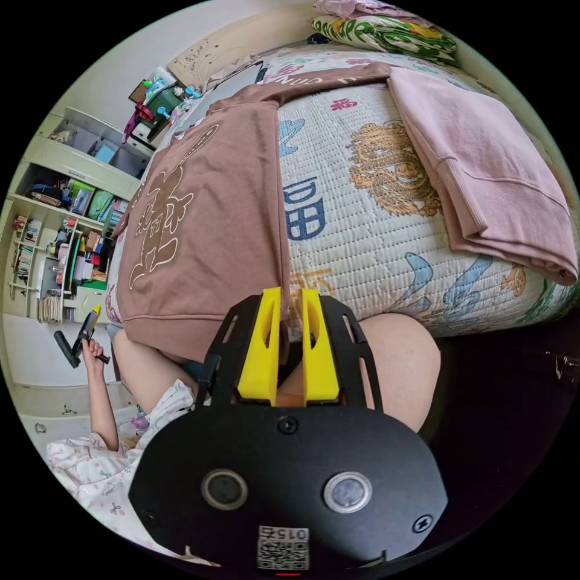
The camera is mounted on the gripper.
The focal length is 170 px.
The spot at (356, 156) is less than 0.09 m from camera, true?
no

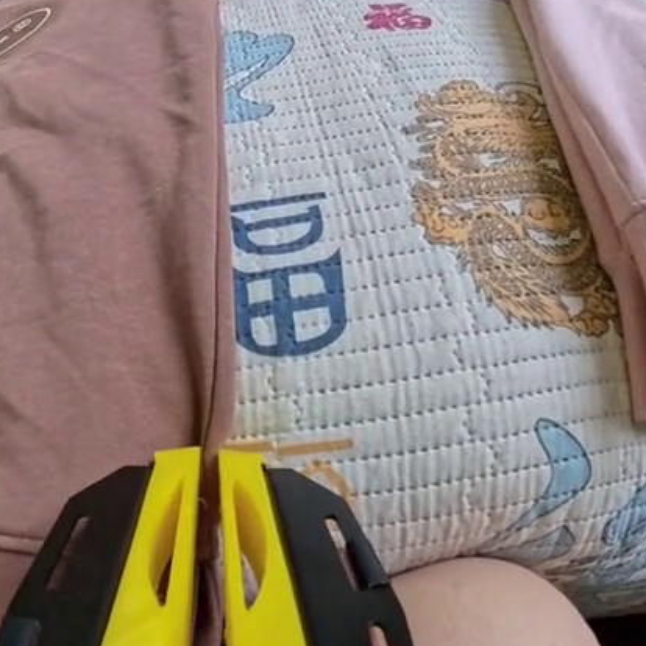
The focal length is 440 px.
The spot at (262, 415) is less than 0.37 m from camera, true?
yes

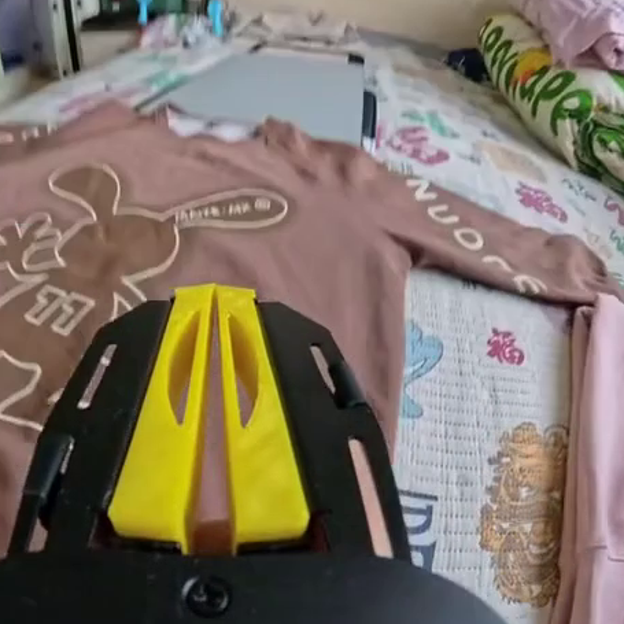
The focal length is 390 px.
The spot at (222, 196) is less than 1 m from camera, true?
yes

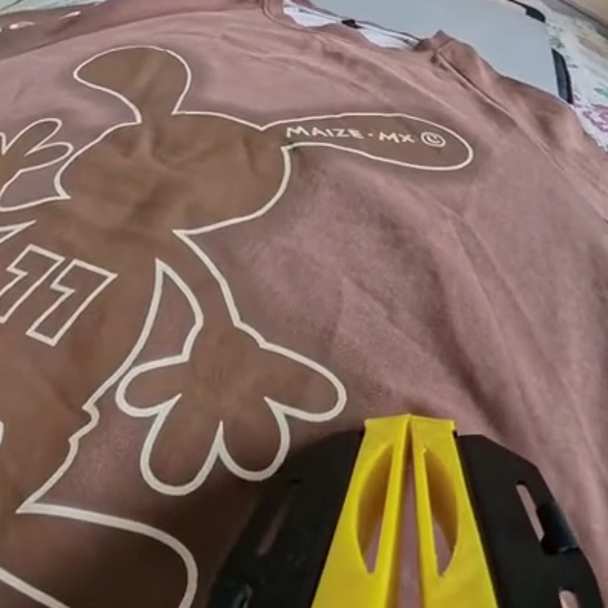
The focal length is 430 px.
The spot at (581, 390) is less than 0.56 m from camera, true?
yes

